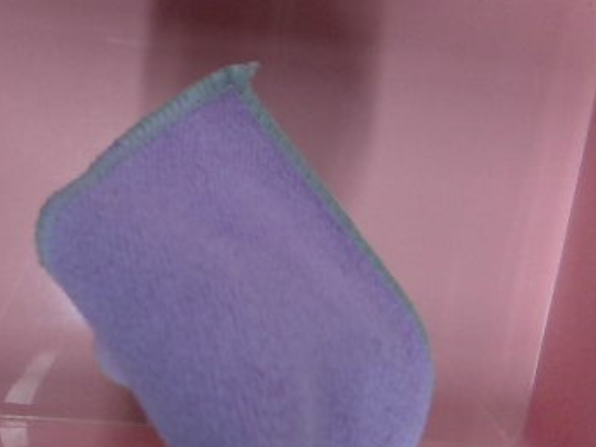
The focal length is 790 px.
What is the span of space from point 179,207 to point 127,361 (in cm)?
4.1

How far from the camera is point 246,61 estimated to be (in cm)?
32.8

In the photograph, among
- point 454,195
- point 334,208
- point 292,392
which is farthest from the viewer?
point 454,195

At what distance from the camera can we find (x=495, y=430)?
0.40 m

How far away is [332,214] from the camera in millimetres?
209

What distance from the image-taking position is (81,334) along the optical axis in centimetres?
34.8

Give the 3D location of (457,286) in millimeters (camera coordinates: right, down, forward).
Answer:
(72, 28, 375)

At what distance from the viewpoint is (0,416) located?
1.144 ft

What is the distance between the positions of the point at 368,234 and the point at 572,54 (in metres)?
0.12

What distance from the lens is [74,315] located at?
34.4 centimetres

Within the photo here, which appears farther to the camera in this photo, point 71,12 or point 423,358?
point 71,12

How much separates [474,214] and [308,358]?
195mm

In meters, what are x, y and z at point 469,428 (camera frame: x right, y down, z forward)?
(0.080, 0.096, 0.396)

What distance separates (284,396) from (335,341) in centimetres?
1.9

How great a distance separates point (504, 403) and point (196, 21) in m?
0.23

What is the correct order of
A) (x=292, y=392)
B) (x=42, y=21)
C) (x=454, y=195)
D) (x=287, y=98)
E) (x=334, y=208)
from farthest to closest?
(x=454, y=195)
(x=287, y=98)
(x=42, y=21)
(x=334, y=208)
(x=292, y=392)

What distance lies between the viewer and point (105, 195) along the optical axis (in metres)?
0.20

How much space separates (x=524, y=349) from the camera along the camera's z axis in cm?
39.1

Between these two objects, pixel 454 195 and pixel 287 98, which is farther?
pixel 454 195

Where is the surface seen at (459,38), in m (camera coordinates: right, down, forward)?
(0.068, -0.079, 0.344)

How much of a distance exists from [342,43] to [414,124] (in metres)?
0.05

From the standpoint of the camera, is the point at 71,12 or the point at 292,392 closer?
the point at 292,392

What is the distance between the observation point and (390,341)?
19.8 cm
